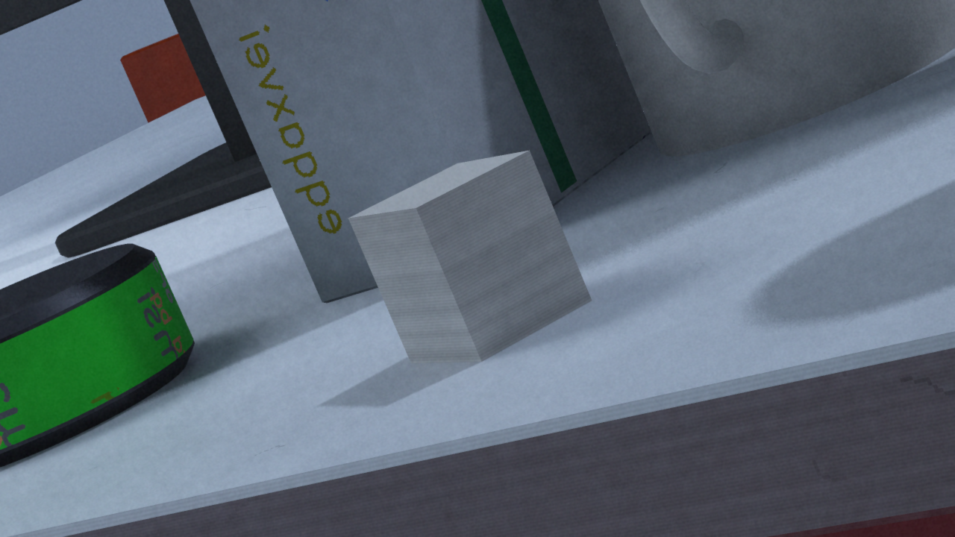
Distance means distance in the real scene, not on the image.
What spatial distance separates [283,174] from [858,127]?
157 millimetres

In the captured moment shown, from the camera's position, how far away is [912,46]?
0.606 m

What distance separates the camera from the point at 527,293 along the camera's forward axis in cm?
48.9

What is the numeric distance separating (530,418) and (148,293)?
215 mm

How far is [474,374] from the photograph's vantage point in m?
0.474

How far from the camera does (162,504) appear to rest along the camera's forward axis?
478 millimetres

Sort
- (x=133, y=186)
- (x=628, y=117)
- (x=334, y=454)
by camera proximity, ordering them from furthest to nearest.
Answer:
(x=133, y=186) → (x=628, y=117) → (x=334, y=454)

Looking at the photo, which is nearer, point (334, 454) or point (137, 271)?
point (334, 454)

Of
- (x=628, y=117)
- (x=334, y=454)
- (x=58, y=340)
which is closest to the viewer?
(x=334, y=454)

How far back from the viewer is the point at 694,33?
1.890ft

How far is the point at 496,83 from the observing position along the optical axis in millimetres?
626

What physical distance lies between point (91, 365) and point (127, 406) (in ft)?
0.053

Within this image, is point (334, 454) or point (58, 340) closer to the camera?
point (334, 454)

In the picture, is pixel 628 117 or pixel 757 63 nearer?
pixel 757 63

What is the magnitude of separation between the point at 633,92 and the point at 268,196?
296mm

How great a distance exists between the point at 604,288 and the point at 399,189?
0.119 m

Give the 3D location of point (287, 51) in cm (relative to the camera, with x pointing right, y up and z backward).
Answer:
(-5.0, 5.7, -61.1)

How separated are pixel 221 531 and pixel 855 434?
0.147 m

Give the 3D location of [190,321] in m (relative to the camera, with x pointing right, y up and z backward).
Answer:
(-0.087, -0.016, -0.705)

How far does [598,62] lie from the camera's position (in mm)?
675

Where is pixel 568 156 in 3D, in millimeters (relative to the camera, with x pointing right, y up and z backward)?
(25, 31, -647)

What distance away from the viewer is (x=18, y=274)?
3.487 ft

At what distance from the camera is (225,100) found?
40.89 inches
